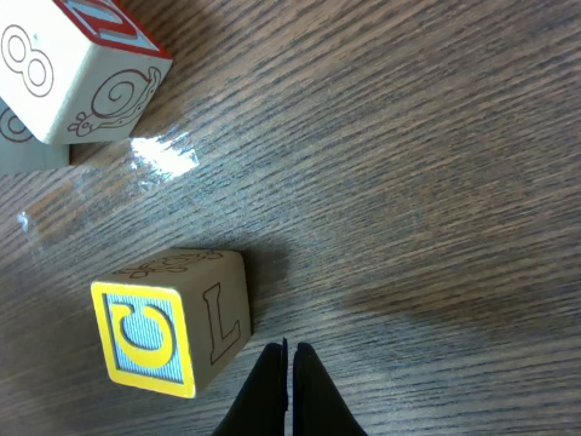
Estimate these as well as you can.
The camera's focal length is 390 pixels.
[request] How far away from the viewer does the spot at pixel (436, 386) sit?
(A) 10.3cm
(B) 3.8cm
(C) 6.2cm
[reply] A
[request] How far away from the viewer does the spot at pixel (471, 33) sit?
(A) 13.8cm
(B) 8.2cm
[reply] B
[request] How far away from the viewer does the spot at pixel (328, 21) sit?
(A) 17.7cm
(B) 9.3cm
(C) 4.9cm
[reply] B
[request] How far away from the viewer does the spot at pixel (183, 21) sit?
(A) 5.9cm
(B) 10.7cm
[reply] B
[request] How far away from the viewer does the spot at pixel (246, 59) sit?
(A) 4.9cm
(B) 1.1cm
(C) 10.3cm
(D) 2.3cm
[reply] C
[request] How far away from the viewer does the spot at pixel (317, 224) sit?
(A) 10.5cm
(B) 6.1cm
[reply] A
